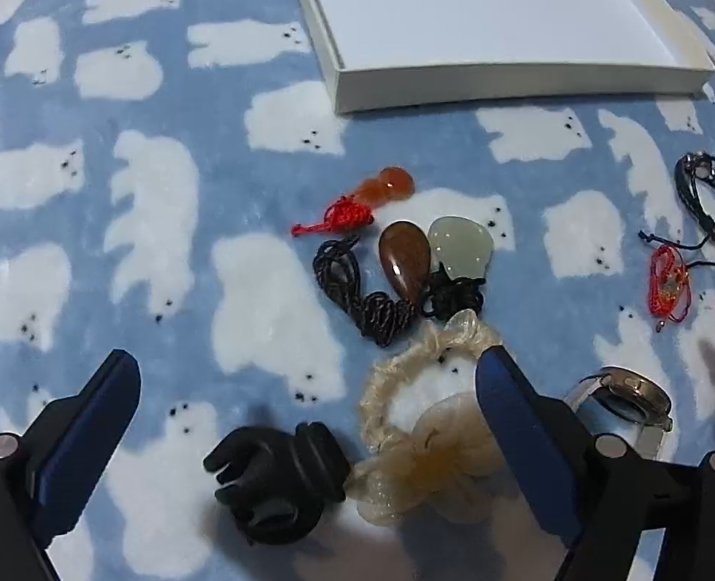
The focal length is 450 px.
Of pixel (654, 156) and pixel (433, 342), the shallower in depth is pixel (433, 342).
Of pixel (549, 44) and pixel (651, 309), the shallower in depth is pixel (651, 309).
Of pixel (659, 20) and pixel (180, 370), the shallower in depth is pixel (180, 370).
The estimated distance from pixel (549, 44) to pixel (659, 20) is 16 centimetres.
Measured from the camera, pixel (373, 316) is 19 centimetres away.
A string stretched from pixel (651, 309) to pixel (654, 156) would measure 11 centimetres.
